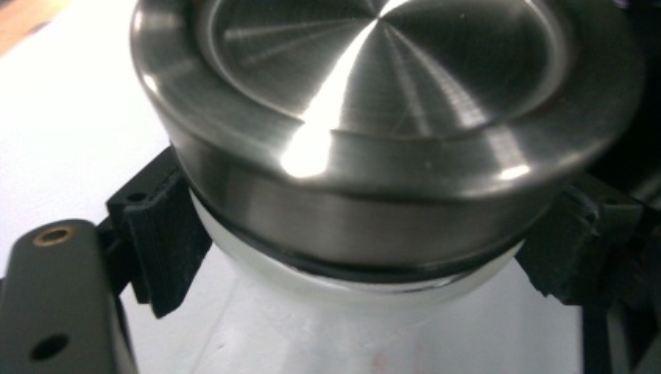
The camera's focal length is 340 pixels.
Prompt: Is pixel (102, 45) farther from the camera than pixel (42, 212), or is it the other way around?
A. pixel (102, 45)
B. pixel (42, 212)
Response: A. pixel (102, 45)

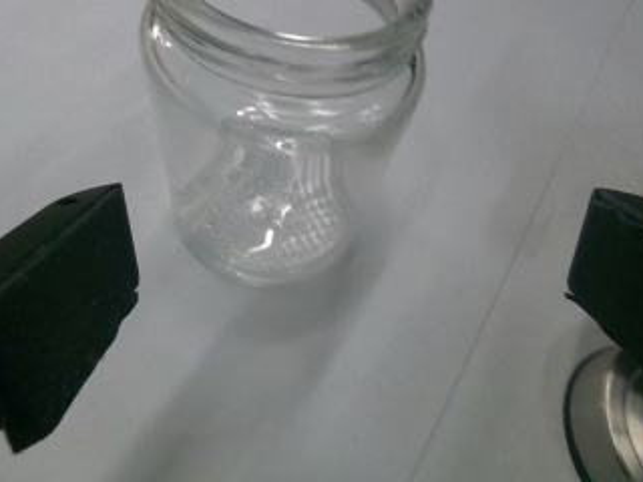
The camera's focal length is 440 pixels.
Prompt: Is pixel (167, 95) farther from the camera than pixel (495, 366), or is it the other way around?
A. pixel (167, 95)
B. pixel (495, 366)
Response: A. pixel (167, 95)

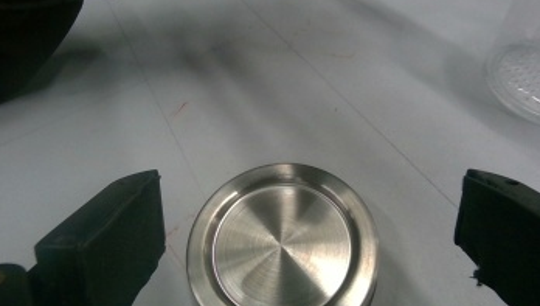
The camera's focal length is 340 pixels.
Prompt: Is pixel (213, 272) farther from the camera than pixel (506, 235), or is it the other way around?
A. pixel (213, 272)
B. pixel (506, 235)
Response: A. pixel (213, 272)

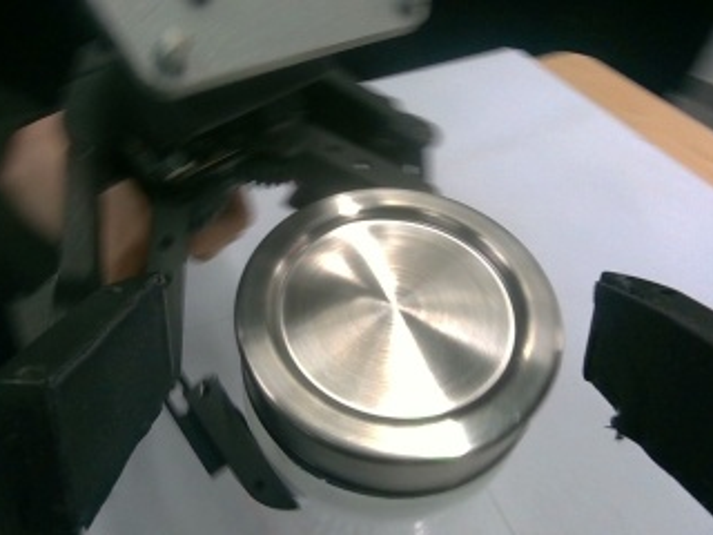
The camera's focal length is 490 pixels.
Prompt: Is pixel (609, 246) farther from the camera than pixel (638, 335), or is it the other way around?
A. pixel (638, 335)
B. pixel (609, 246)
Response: B. pixel (609, 246)

